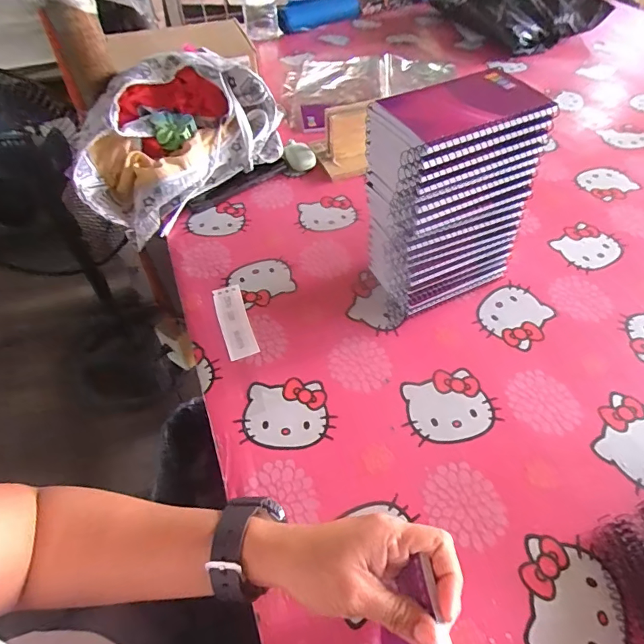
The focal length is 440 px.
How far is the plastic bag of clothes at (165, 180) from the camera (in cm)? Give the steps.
Endpoints: (79, 198), (259, 75)
Actual span ≈ 31.0 cm
Span in the image = sqrt((259 - 79)^2 + (198 - 75)^2) = 218 px
Distance = focal length * actual span / span in the image = 440 * 31.0 / 218 = 62.6 cm
